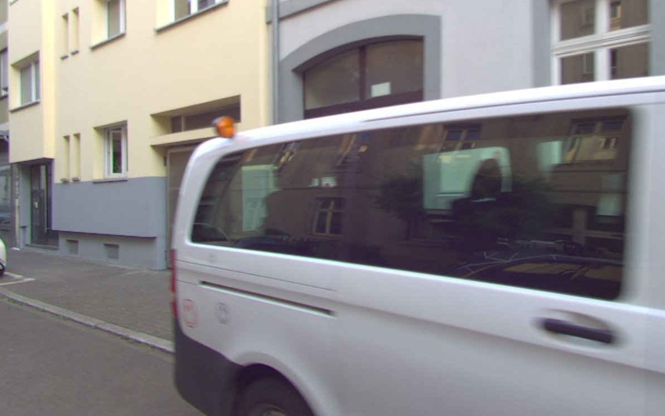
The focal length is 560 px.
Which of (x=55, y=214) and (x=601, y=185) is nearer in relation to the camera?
(x=601, y=185)

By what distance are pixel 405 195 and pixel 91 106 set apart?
12.2 m

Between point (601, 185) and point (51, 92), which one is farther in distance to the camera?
point (51, 92)

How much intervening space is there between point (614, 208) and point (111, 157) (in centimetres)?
1282

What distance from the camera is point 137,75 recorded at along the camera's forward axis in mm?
11156

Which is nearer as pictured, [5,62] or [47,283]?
[47,283]

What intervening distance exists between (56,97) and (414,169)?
14264 millimetres

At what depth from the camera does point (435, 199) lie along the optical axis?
2005 millimetres

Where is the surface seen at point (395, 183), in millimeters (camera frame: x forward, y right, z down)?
(2221, 258, -97)

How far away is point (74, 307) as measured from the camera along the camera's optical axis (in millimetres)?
13478

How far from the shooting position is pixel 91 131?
500 inches

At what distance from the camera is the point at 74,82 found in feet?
43.8

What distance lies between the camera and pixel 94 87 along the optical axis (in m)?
12.5

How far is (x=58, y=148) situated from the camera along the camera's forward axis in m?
14.1

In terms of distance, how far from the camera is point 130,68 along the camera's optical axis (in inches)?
446

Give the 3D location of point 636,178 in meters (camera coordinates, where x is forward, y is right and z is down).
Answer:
(1.64, 0.93, -0.09)

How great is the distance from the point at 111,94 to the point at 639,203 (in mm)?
11988

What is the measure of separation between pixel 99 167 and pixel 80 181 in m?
0.77

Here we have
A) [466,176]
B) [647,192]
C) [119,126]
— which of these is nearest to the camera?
[647,192]

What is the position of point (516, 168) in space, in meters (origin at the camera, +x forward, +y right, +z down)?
(1.87, 0.63, -0.13)

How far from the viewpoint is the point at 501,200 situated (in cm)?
181

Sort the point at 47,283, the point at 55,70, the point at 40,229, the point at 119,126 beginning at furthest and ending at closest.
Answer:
the point at 40,229, the point at 55,70, the point at 119,126, the point at 47,283

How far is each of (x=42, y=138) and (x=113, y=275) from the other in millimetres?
5396
